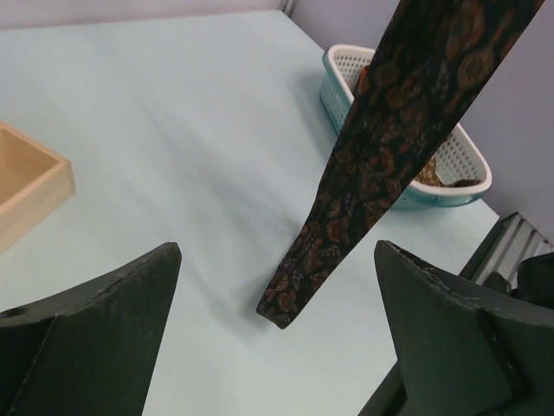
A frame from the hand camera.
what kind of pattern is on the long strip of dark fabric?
reddish floral print
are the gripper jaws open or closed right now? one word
open
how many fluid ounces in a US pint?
16 fluid ounces
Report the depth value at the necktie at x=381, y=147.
23.1 centimetres
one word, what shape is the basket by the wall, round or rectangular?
rectangular
